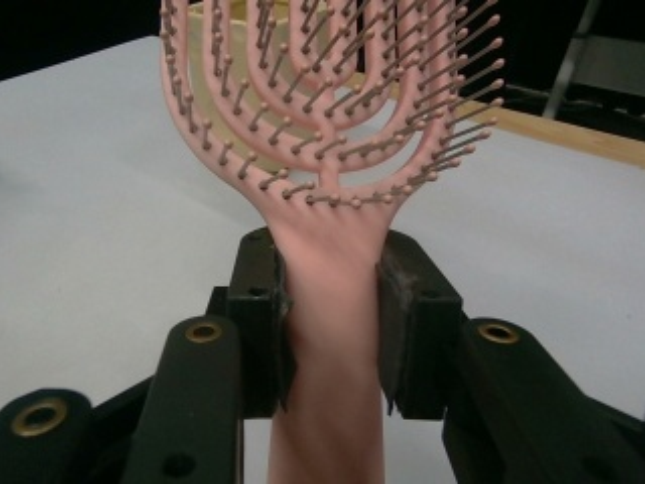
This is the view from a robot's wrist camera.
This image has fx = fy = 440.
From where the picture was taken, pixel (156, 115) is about 40.1 cm away.
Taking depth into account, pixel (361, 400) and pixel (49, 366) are 17.4 cm apart.
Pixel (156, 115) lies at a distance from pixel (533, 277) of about 34.0 cm.
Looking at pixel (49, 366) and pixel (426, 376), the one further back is pixel (49, 366).
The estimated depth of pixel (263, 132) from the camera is 8.7 cm.
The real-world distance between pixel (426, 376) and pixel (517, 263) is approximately 21.2 cm.
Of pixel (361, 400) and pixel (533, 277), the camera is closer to pixel (361, 400).
